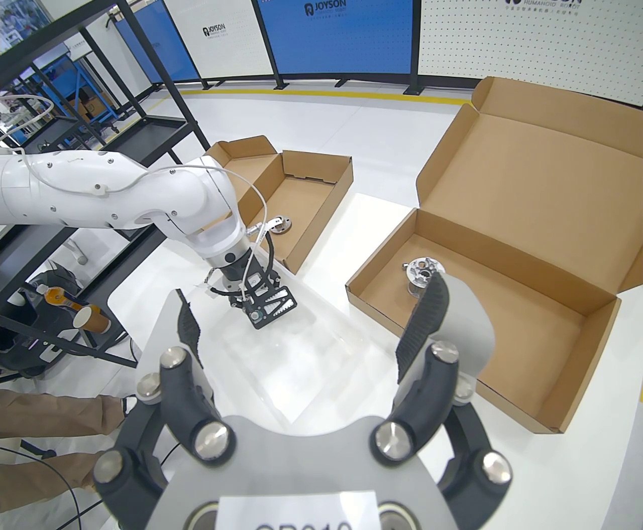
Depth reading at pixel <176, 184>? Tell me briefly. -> 268 mm, roughly.
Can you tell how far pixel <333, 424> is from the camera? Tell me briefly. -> Looks like 357 mm.
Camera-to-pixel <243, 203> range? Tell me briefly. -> The depth is 601 mm.
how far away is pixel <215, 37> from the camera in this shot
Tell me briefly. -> The camera is 2156 mm from pixel <215, 37>.
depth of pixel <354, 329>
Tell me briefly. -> Roughly 413 mm.
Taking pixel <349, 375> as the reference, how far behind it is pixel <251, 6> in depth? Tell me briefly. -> 1382 mm, approximately.
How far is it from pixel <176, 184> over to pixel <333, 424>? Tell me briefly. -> Around 385 mm.
